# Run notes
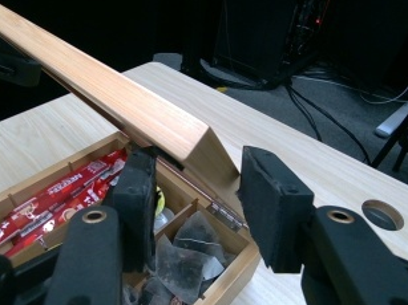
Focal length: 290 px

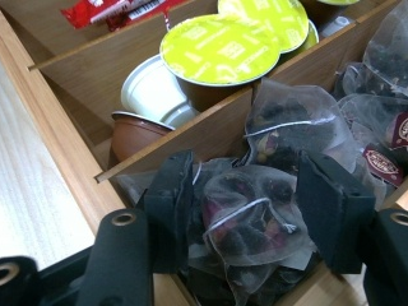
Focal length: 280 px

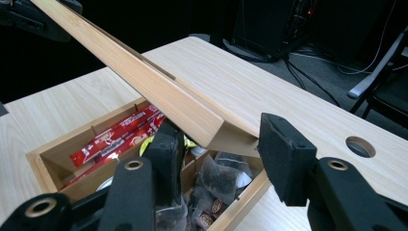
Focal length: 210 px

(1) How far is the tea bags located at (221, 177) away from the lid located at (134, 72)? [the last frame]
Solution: About 191 mm, straight-line.
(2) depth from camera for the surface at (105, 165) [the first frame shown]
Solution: Estimated at 315 mm.
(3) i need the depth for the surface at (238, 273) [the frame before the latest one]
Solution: Close to 100 mm.
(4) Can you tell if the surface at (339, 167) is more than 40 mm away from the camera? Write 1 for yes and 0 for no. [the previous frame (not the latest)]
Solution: 1
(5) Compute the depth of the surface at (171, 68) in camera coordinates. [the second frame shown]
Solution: 115 mm from the camera.
